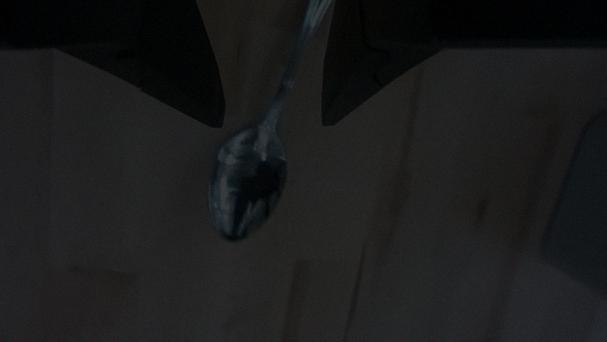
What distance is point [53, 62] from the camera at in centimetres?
13.9
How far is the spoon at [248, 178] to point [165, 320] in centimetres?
10.3
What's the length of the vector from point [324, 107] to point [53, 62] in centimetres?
13.2
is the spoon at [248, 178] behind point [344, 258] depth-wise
No.
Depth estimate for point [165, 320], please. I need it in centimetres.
17.7
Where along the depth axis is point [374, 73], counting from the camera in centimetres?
6.8
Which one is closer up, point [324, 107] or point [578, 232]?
point [324, 107]
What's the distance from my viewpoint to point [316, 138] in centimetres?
17.4
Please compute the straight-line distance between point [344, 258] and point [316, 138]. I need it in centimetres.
7.9
